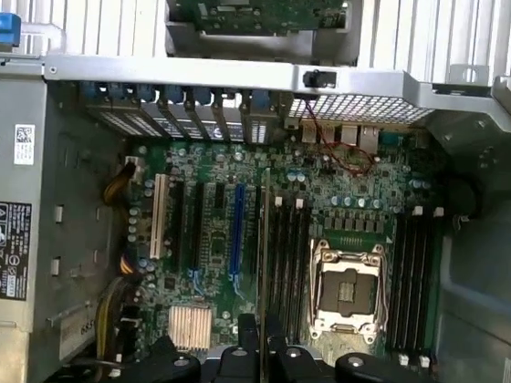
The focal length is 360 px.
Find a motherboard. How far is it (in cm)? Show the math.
Location: (215, 207)
Edges: (123, 256), (439, 243)
Apparent size = sqrt((439 - 123)^2 + (256 - 243)^2) = 316 px
True size ≈ 31.4 cm
Depth = focal length * true size / apparent size = 360 * 31.4 / 316 = 35.8 cm
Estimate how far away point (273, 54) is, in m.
0.382
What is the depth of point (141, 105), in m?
0.265
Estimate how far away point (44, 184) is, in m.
0.234
